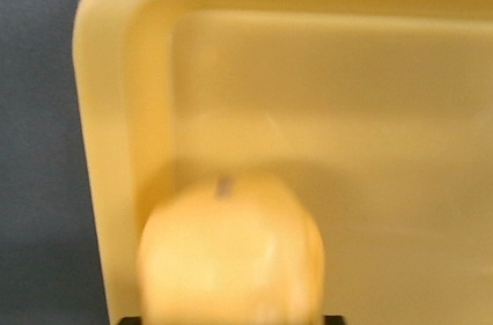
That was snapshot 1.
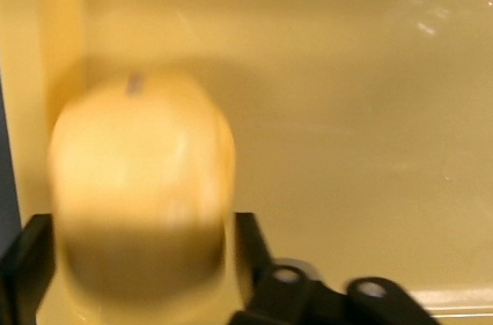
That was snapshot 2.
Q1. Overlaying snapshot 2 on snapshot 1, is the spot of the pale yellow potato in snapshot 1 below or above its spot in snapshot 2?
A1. Below.

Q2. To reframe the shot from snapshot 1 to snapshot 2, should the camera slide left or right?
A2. Right.

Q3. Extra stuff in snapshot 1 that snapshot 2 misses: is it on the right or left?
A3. Left.

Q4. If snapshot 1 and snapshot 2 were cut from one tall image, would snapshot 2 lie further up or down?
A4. Down.

